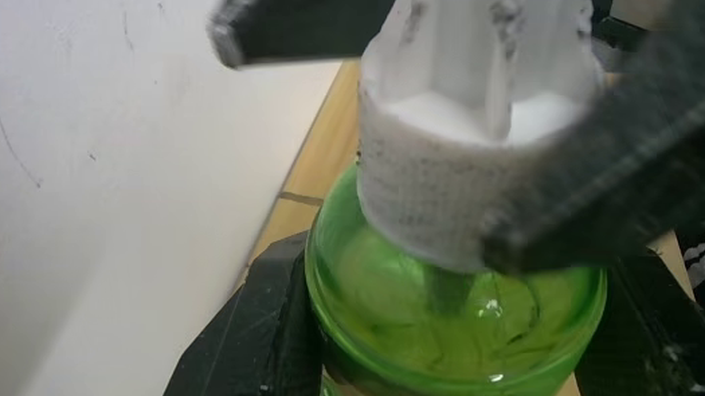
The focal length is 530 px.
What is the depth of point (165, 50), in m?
0.26
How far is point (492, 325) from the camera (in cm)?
6.4
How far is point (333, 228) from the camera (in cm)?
7.0
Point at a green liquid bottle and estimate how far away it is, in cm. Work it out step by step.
Location: (447, 360)
Edges: (306, 274), (562, 381)
Size in the image = √((562 - 306)² + (381 - 274)²) = 277 px
Actual size ≈ 3.6 cm
Depth = focal length × actual size / size in the image = 530 × 3.6 / 277 = 6.9 cm
